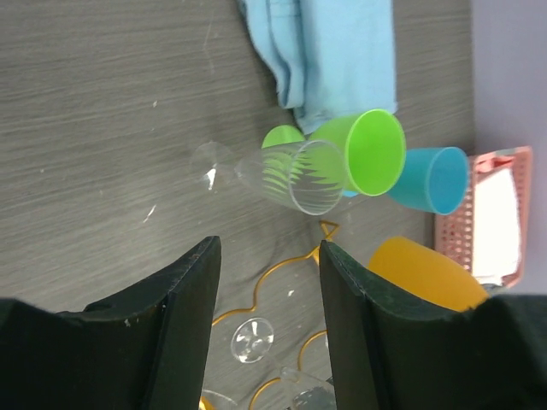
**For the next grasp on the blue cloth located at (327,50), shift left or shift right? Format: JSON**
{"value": "right"}

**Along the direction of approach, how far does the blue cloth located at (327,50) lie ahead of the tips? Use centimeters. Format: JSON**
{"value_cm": 33.2}

